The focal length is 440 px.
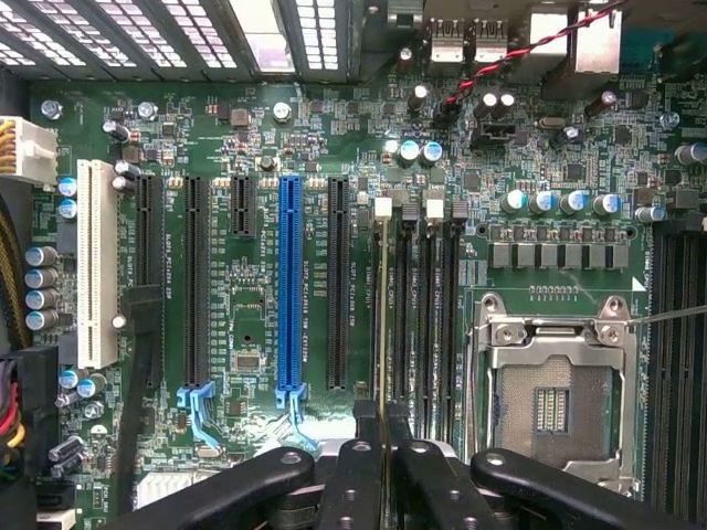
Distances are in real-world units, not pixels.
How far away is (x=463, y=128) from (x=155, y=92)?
136mm

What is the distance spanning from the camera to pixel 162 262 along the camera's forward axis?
0.191 meters

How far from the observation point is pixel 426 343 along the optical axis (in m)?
0.191

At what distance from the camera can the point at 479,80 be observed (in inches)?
7.41

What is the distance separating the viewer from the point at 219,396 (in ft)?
0.633

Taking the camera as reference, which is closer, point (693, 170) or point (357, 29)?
point (357, 29)

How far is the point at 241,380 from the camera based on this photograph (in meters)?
0.193

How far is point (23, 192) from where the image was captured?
0.604 ft

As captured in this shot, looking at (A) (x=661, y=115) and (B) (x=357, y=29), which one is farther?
(A) (x=661, y=115)

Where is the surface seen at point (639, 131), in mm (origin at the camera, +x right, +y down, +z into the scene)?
(128, -62, 191)

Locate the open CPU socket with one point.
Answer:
[552, 409]

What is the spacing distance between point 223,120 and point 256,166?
0.081ft

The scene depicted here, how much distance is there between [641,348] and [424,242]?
0.110m

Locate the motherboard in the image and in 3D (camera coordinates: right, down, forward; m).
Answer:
(254, 331), at (-0.043, 0.027, 0.192)

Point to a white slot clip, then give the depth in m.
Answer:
(383,205), 0.174 m

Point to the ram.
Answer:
[383,331]

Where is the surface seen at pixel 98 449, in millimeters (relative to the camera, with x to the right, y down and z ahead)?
(-114, 81, 193)

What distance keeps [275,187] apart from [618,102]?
0.513ft

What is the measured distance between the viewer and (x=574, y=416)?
0.192 meters

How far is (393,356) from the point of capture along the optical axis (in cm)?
19.1
